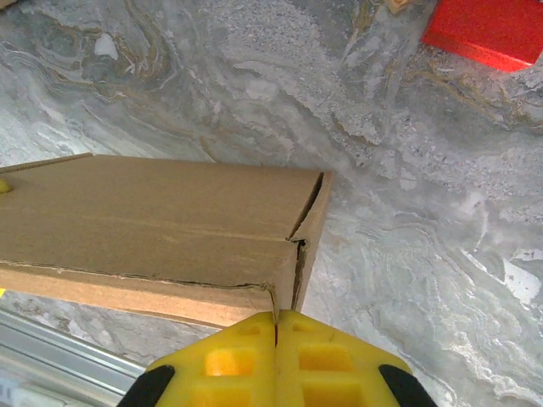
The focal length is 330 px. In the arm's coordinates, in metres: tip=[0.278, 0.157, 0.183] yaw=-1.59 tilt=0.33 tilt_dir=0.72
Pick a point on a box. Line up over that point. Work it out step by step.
Box: pixel (153, 224)
Going straight down, the gripper lands at: (324, 207)
Gap right in the picture: about -0.059 m
Gap up in the picture: about 0.020 m, ignoring height (the point only appears below the landing spot because of the viewpoint)
Picture right, in the arm's axes = (cos(yaw), sin(yaw)) = (cos(-1.59), sin(-1.59)) = (-0.019, -1.000)
Picture up, in the arm's axes = (-sin(yaw), cos(yaw)) = (1.000, -0.019)
Move = gap right * picture right + gap up * picture up = -0.059 * (-0.019, -1.000) + 0.020 * (1.000, -0.019) = (0.021, 0.059) m
Target = tip + move = (0.278, 0.157) + (0.021, 0.059) = (0.299, 0.216) m
Distance to move = sqrt(0.021^2 + 0.059^2) = 0.063 m
Lined up before moving (within 0.02 m)? 0.063 >= 0.02, so no
